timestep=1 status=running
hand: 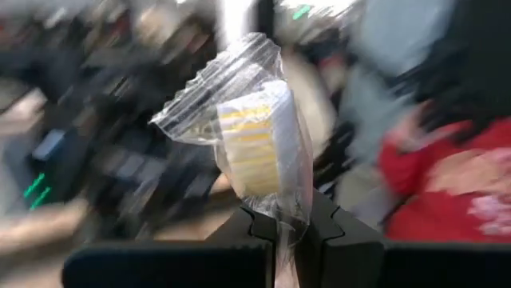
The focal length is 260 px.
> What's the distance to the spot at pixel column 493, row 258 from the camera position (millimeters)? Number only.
35
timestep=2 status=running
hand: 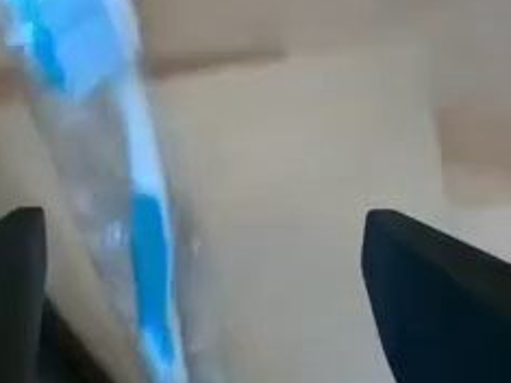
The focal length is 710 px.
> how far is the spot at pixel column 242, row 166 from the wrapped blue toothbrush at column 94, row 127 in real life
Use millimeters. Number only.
30
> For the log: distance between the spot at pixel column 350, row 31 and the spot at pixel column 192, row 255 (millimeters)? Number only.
71
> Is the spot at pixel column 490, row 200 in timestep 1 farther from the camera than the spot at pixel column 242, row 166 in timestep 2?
Yes
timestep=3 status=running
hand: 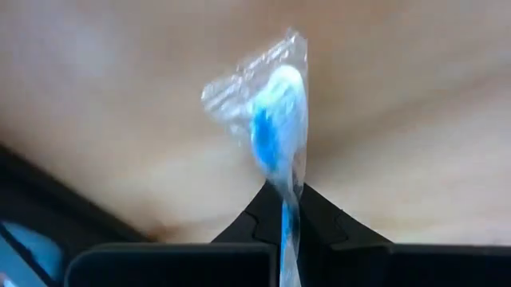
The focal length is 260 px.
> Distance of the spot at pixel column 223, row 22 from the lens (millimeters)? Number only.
67
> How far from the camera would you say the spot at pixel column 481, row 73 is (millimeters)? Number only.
72
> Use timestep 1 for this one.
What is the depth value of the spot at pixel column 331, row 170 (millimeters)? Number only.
757
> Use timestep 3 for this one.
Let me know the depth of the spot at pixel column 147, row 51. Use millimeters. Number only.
73
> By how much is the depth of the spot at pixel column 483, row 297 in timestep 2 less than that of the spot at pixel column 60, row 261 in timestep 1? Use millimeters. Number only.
397
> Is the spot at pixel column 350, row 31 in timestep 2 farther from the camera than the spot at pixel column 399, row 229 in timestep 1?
No
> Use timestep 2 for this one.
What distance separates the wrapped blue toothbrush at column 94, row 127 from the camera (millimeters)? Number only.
132
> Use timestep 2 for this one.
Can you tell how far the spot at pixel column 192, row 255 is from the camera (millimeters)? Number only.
163
